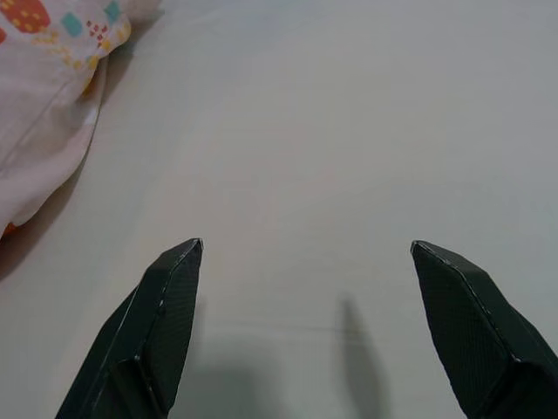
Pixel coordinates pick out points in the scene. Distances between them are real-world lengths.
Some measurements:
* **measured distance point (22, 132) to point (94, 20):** 5.6 inches
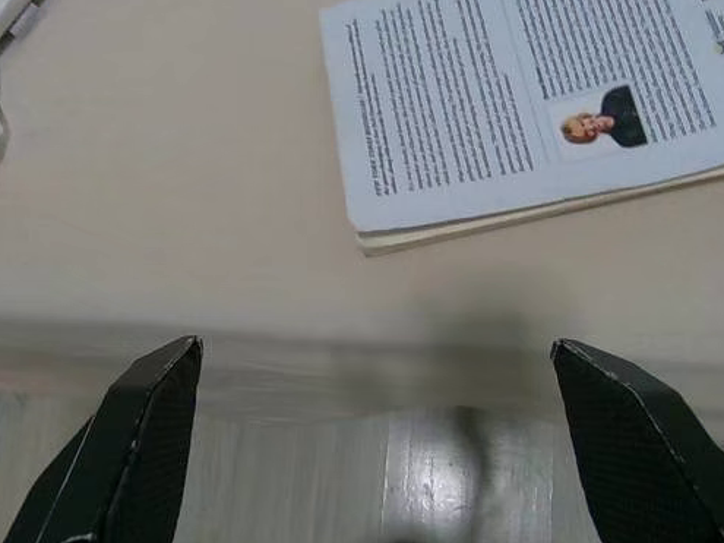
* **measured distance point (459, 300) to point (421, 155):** 2.9 inches
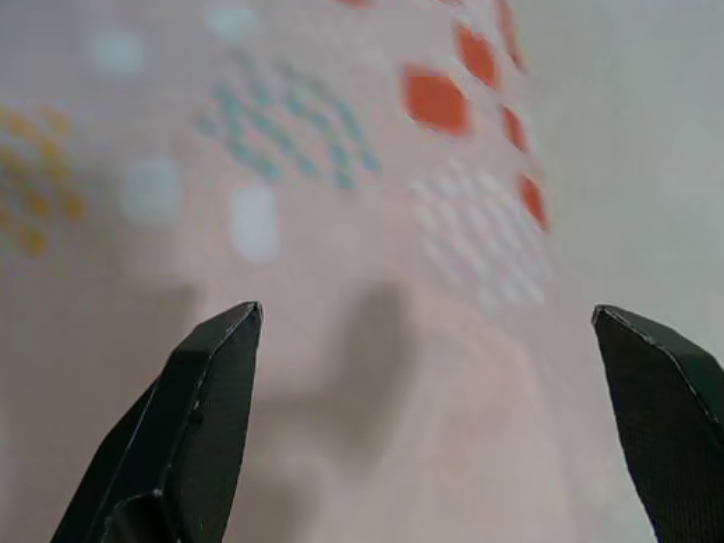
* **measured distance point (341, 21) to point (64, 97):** 4.1 inches
